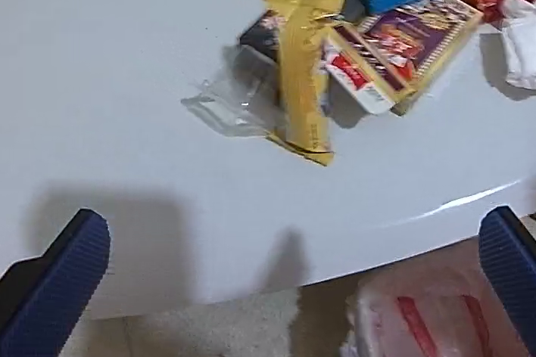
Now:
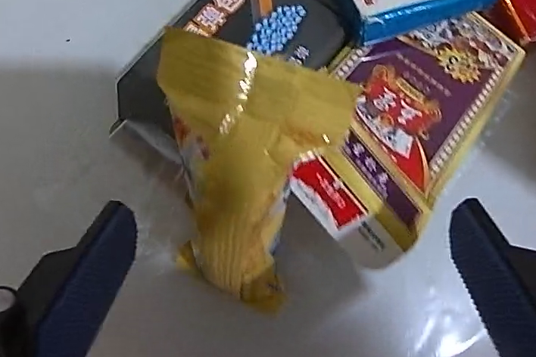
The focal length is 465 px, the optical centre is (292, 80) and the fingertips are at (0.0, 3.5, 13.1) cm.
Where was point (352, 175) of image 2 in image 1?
[362, 62]
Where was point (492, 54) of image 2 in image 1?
[458, 15]
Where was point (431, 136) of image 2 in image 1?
[417, 57]
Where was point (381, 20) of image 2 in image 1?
out of view
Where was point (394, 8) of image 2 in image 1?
out of view
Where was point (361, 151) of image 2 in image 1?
[368, 54]
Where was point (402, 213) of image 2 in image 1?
[393, 85]
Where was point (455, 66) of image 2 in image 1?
[433, 22]
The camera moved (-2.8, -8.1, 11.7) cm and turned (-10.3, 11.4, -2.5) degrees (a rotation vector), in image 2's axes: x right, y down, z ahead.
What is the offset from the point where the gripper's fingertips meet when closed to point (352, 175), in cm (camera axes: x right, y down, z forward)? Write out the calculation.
Match in image 1: (362, 62)
Lens distortion: small
Corrected for the turn = (362, 62) rotated by (10.3, -11.4, 2.5) degrees = (272, -22)
Disparity in y = -22 - 175 = -197 px
Pixels from centre = -22 - 80 = -102 px
Depth = (focal length × move down - pixels from centre × move ahead) / disparity = (465 × (-8.1) - (-102) × 11.7) / (-197) = (-3766.5 - (-1193.4)) / (-197) = -2573.1 / (-197) = 13.1 cm
Right of the camera = (x - centre x) × depth / focal length = (352 - 292) × 13.1 / 465 = 1.7 cm
Down from the camera = (y - centre y) × depth / focal length = (175 - 80) × 13.1 / 465 = 2.7 cm
From the fingertips = (right, down, depth) - fingertips = (1.7, 2.7, 13.1) - (0.0, 3.5, 13.1) = (1.7, -0.8, 0.0) cm
If I closed now, would that point be between the fingertips? yes
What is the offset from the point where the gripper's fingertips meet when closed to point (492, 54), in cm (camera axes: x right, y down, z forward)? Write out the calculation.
Match in image 1: (458, 15)
Lens distortion: noticeable, but triangulation still works here
Corrected for the turn = (458, 15) rotated by (10.3, -11.4, 2.5) degrees = (368, -63)
Disparity in x = 368 - 492 = -124 px
Pixels from centre = 368 - 292 = 76 px
Depth = (focal length × move right - pixels from centre × move ahead) / disparity = (465 × (-2.8) - 76 × 11.7) / (-124) = (-1302 - 889.2) / (-124) = -2191.2 / (-124) = 17.7 cm
Right of the camera ≈ 8.1 cm
Down from the camera ≈ -1.1 cm
From the fingertips = (right, down, depth) - fingertips = (8.1, -1.1, 17.7) - (0.0, 3.5, 13.1) = (8.1, -4.6, 4.6) cm
If I closed now, would that point be between the fingertips? no
